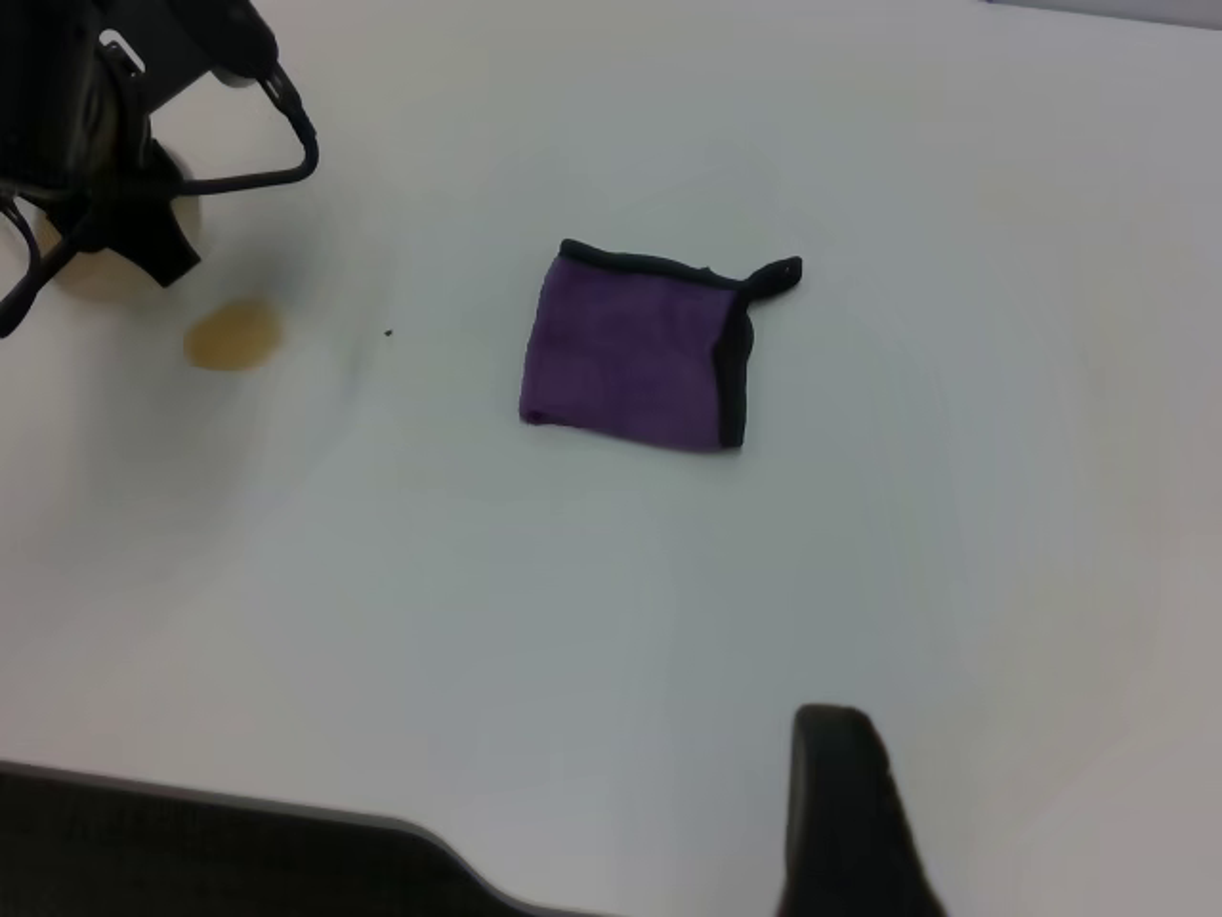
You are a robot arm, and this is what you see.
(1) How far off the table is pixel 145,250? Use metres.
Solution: 0.048
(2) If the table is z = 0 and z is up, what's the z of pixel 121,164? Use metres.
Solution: 0.107
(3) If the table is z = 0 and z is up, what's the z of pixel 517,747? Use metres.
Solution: 0.000
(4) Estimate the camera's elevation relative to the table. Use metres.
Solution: 0.470
